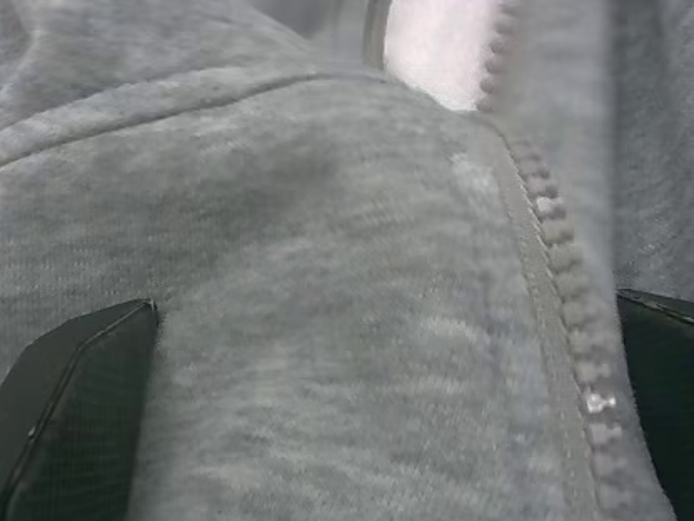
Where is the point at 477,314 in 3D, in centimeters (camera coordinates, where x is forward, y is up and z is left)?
(8.0, -0.7, -1.6)

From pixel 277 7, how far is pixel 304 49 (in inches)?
0.84

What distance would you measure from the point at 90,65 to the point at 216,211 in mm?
31

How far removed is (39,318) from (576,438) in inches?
2.88

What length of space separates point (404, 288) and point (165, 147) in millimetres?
40

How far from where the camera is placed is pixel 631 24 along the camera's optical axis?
106 millimetres

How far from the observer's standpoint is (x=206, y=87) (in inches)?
3.86

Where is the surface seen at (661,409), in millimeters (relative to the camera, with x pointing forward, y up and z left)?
(83, -19, -39)

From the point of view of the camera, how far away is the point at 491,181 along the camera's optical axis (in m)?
0.089

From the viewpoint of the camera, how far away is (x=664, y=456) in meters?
0.082

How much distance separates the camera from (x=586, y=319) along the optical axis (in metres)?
0.081

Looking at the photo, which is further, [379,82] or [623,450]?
[379,82]

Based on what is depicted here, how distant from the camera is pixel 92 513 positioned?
0.071 meters

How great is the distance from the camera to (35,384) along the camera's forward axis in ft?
0.229

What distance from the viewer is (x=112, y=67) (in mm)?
100

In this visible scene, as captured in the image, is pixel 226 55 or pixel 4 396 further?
pixel 226 55

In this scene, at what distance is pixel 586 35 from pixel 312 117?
0.165 ft

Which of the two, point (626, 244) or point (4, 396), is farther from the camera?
point (626, 244)

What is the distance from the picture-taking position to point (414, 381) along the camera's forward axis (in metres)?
0.079

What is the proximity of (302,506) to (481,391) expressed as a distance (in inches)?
0.97

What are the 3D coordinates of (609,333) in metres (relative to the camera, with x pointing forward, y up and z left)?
(0.082, -0.009, -0.032)
